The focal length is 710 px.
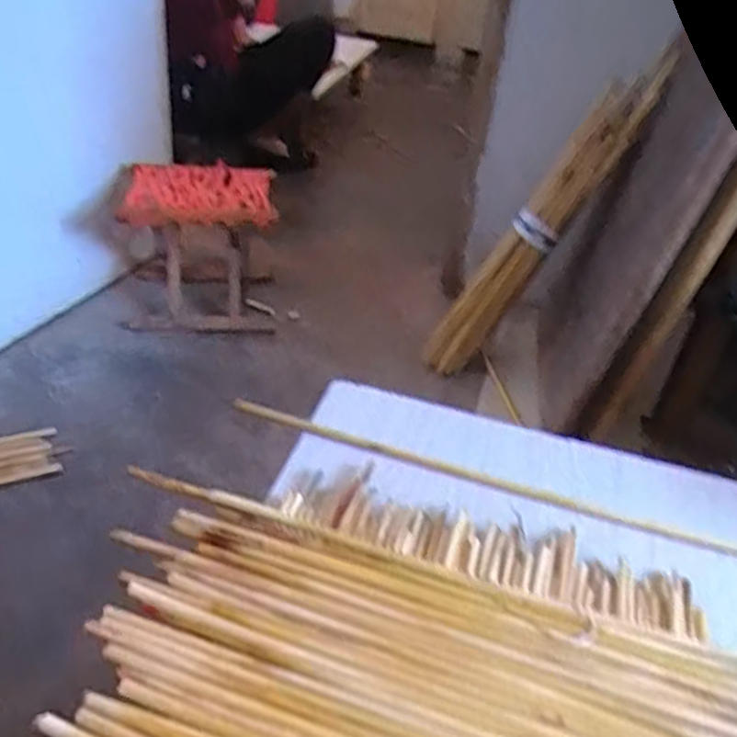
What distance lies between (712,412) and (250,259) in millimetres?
961

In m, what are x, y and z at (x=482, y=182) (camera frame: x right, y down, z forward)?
(0.217, -0.354, 1.347)

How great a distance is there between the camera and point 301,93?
1770mm

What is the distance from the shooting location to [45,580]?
2.999 ft

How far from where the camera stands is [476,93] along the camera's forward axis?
4.255ft

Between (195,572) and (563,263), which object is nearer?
(195,572)

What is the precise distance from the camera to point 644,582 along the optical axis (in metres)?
0.59

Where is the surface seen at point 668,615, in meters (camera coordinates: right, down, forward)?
(0.239, 0.196, 0.564)

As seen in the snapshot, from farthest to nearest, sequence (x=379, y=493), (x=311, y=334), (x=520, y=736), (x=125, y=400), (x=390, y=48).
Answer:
(x=390, y=48) → (x=311, y=334) → (x=125, y=400) → (x=379, y=493) → (x=520, y=736)

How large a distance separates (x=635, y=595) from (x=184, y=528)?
374mm

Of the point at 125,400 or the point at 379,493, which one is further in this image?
the point at 125,400

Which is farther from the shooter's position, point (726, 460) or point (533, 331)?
point (533, 331)

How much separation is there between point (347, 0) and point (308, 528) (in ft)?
7.52

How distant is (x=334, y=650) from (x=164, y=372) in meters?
0.86

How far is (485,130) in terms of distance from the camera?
1.29 meters

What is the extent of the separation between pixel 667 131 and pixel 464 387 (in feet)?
1.75

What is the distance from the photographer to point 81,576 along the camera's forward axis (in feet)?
2.98

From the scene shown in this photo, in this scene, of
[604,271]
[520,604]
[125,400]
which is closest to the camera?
[520,604]

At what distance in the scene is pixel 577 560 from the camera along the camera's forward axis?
60.8 cm

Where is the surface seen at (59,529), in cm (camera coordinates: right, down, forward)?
(-43.0, 22.4, 98.5)

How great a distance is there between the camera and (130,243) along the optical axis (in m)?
1.39

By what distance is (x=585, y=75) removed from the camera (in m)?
1.22

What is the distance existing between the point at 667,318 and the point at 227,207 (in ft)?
2.38
